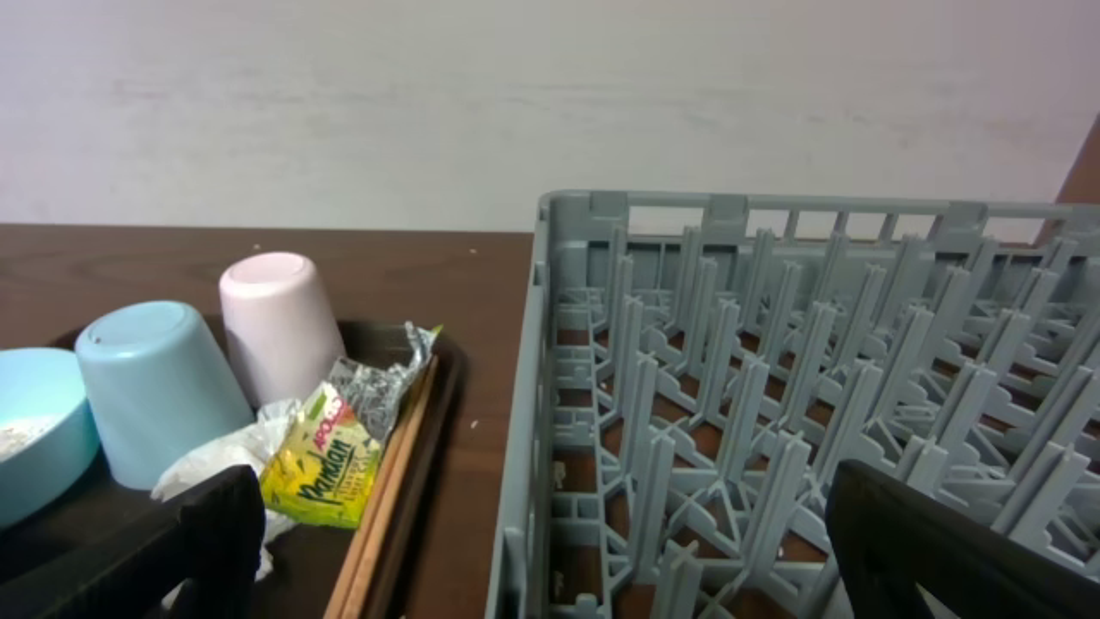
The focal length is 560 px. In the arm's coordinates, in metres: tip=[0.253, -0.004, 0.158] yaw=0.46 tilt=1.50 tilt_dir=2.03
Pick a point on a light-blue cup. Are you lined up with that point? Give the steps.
Light-blue cup: at (165, 398)
Where the gripper would land if lowered straight down: below the picture
Gap right in the picture ≈ -0.195 m
Gap up in the picture ≈ 0.157 m
Picture right, in the arm's axes = (cos(yaw), sin(yaw)) = (cos(0.46), sin(0.46)) = (0.896, 0.444)
Picture up, in the arm's axes = (-sin(yaw), cos(yaw)) = (-0.444, 0.896)
Move = gap right · picture right + gap up · picture up = -0.195 · (0.896, 0.444) + 0.157 · (-0.444, 0.896) = (-0.244, 0.054) m
Target = tip + move = (0.253, -0.004) + (-0.244, 0.054) = (0.009, 0.050) m
Distance to move = √((-0.244)² + 0.054²) = 0.250 m
Lined up (within 0.02 m)? 0.250 ≥ 0.02, so no
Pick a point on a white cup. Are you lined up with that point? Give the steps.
White cup: at (284, 343)
Where the gripper would land if lowered straight down: below the picture
Gap right in the picture ≈ -0.160 m
Gap up in the picture ≈ 0.216 m
Picture right, in the arm's axes = (cos(yaw), sin(yaw)) = (cos(0.46), sin(0.46)) = (0.896, 0.444)
Picture up, in the arm's axes = (-sin(yaw), cos(yaw)) = (-0.444, 0.896)
Move = gap right · picture right + gap up · picture up = -0.160 · (0.896, 0.444) + 0.216 · (-0.444, 0.896) = (-0.239, 0.122) m
Target = tip + move = (0.253, -0.004) + (-0.239, 0.122) = (0.014, 0.118) m
Distance to move = √((-0.239)² + 0.122²) = 0.268 m
Lined up (within 0.02 m)? 0.268 ≥ 0.02, so no
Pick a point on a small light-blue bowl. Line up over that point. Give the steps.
Small light-blue bowl: at (40, 370)
Where the gripper would land if lowered straight down: below the picture
Gap right in the picture ≈ -0.301 m
Gap up in the picture ≈ 0.201 m
Picture right, in the arm's axes = (cos(yaw), sin(yaw)) = (cos(0.46), sin(0.46)) = (0.896, 0.444)
Picture up, in the arm's axes = (-sin(yaw), cos(yaw)) = (-0.444, 0.896)
Move = gap right · picture right + gap up · picture up = -0.301 · (0.896, 0.444) + 0.201 · (-0.444, 0.896) = (-0.359, 0.046) m
Target = tip + move = (0.253, -0.004) + (-0.359, 0.046) = (-0.106, 0.042) m
Distance to move = √((-0.359)² + 0.046²) = 0.362 m
Lined up to begin with (within 0.02 m)? 0.362 ≥ 0.02, so no
